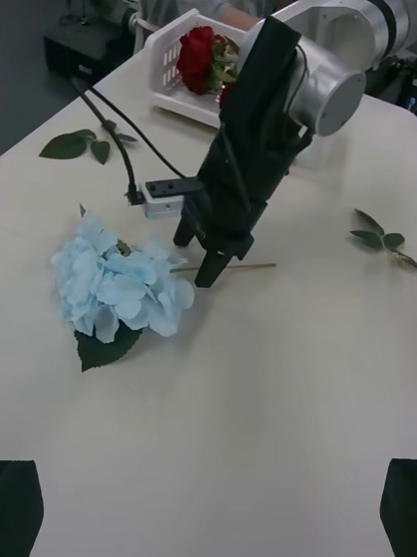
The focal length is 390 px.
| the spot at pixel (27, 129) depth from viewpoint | 188.7 cm |
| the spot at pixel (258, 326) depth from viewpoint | 48.6 cm |
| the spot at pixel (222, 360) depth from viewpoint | 44.6 cm |
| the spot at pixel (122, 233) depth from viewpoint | 53.8 cm |
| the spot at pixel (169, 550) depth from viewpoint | 32.3 cm |
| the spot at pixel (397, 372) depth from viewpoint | 48.7 cm |
